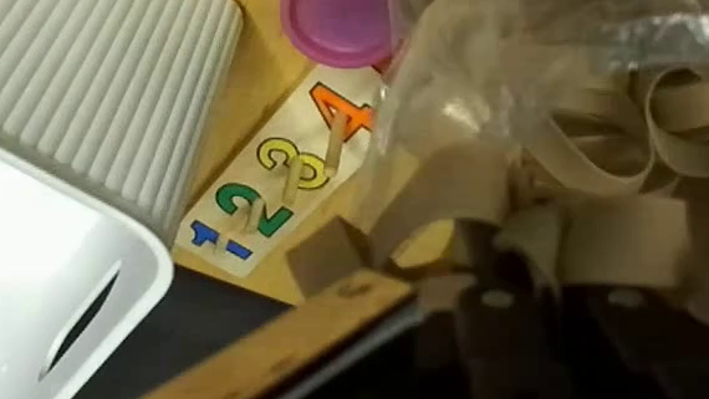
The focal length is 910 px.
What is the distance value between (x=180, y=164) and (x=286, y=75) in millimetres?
125

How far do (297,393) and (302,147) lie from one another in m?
0.373

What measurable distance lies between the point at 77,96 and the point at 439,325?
23.8 centimetres

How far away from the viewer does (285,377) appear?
0.352 feet

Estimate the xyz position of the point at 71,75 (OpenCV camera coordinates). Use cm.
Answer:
(-10.3, -4.6, 33.1)

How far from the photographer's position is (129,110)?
33.8 cm

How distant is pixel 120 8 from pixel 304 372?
0.291 m

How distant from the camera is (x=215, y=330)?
1.923ft

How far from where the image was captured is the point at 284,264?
0.549m

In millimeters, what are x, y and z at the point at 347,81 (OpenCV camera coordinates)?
(-3, -57, 440)

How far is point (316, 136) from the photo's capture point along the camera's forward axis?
46.7 centimetres

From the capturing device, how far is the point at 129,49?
35.6 cm

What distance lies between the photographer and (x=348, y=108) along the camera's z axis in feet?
1.480

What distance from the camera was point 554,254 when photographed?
0.146m

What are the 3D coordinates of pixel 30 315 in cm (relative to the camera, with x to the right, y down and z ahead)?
(-18.8, 6.7, 53.2)

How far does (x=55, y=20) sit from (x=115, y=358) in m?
0.295

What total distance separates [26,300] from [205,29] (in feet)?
0.788

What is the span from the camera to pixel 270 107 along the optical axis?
1.531 feet
